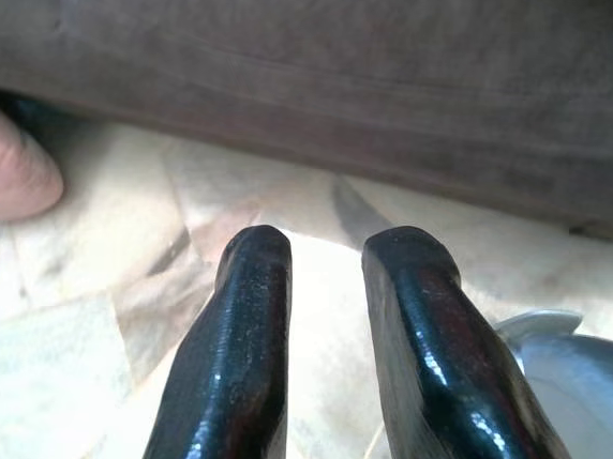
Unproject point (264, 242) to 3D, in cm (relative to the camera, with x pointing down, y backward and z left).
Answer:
(0.2, -8.5, 0.8)

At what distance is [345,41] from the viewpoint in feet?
0.927

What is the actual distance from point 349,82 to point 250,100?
0.305 ft

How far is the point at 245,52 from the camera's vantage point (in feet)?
1.032

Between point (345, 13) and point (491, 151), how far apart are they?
0.460 ft

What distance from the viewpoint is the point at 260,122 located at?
1.267 feet

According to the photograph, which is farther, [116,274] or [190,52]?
[116,274]

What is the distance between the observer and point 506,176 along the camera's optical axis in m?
0.336

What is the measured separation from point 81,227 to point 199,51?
1.916 ft

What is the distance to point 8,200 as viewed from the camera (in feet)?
2.248

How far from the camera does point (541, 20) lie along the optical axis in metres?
0.242

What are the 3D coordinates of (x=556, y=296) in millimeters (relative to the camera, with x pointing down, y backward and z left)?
(94, -610, -349)

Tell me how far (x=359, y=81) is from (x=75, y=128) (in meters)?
0.736

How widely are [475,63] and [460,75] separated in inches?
0.43

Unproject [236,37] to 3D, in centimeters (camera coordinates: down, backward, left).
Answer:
(-13.9, -30.9, 5.1)

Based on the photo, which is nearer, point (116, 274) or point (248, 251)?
point (248, 251)

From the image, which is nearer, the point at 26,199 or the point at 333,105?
the point at 333,105

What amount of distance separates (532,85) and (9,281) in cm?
89.1

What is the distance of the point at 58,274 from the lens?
776mm

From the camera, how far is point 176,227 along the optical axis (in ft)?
2.471

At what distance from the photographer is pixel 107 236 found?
0.774 meters

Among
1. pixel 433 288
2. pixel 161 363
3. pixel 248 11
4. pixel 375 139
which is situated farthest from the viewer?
pixel 161 363

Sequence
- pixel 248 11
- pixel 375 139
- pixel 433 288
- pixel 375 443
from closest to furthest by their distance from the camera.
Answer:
pixel 433 288
pixel 248 11
pixel 375 139
pixel 375 443
